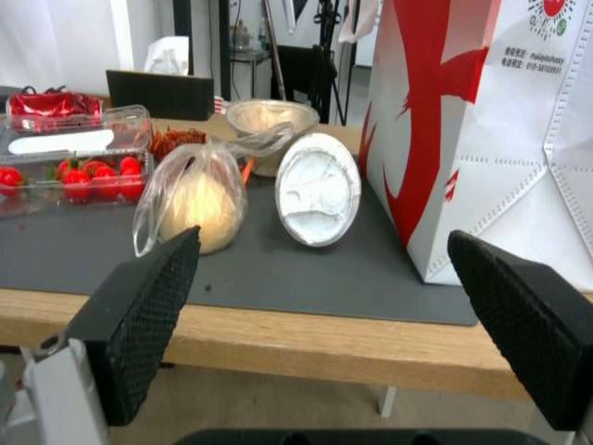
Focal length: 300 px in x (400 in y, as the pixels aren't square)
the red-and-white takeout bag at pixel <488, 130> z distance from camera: 24 cm
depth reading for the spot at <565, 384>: 7 cm
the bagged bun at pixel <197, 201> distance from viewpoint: 29 cm
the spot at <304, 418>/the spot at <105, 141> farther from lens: the spot at <304, 418>
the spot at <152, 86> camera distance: 70 cm
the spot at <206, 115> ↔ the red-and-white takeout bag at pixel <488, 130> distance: 65 cm
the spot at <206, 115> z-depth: 75 cm
